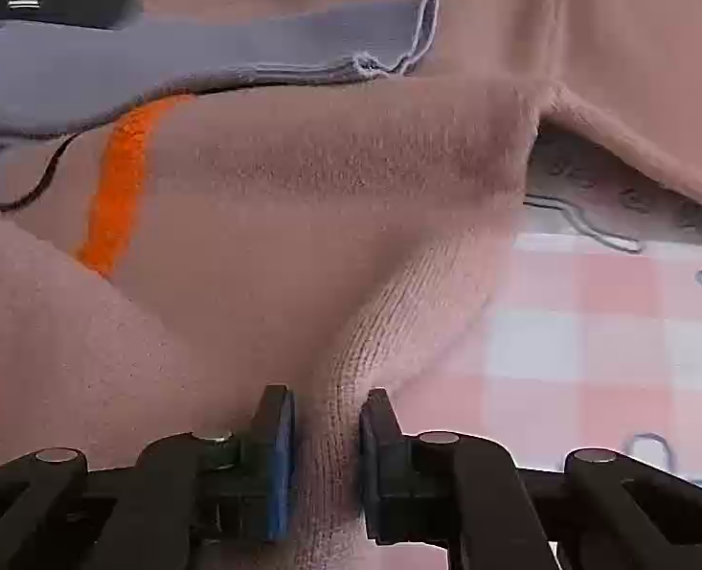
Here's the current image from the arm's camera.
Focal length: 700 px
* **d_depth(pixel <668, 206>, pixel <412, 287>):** 6.6 centimetres
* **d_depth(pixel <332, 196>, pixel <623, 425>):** 2.8 centimetres
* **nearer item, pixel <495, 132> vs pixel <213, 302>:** Pixel <213, 302>
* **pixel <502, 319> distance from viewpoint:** 20.0 centimetres
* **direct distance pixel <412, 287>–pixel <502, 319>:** 4.3 centimetres
